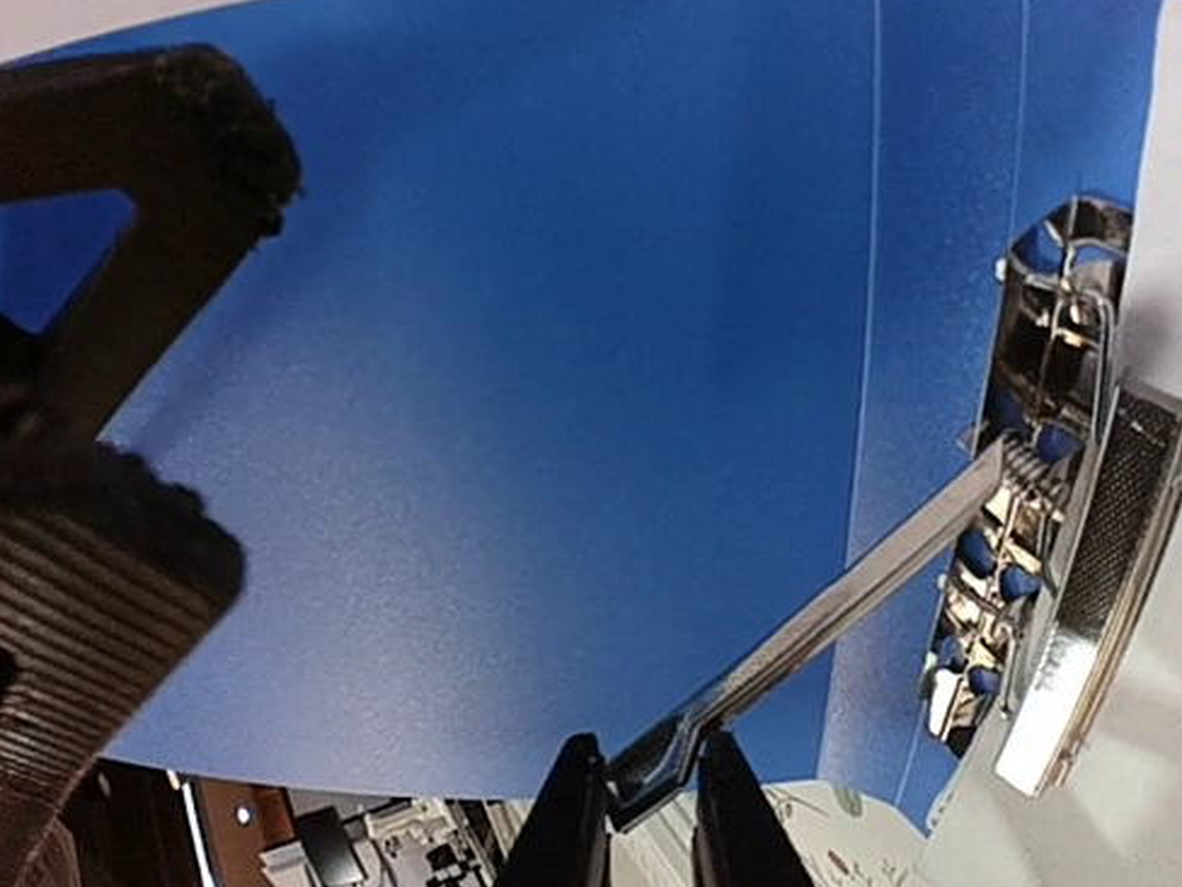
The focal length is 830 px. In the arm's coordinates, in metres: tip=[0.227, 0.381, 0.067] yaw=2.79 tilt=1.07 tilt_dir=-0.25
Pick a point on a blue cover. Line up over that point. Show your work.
Blue cover: at (604, 342)
Going straight down, the gripper lands at: (648, 766)
Gap right in the image ≈ -0.032 m
Gap up in the image ≈ 0.041 m
Image right, in the arm's axes = (cos(yaw), sin(yaw)) = (cos(2.79), sin(2.79)) = (-0.939, 0.344)
Image up, in the arm's axes = (-sin(yaw), cos(yaw)) = (-0.344, -0.939)
Move = gap right * image right + gap up * image up = -0.032 * (-0.939, 0.344) + 0.041 * (-0.344, -0.939) = (0.016, -0.050) m
Target = tip + move = (0.227, 0.381) + (0.016, -0.050) = (0.243, 0.331) m
Length of the move = sqrt(0.016^2 + (-0.050)^2) = 0.052 m
Lined up before moving (within 0.02 m)? 0.052 >= 0.02, so no
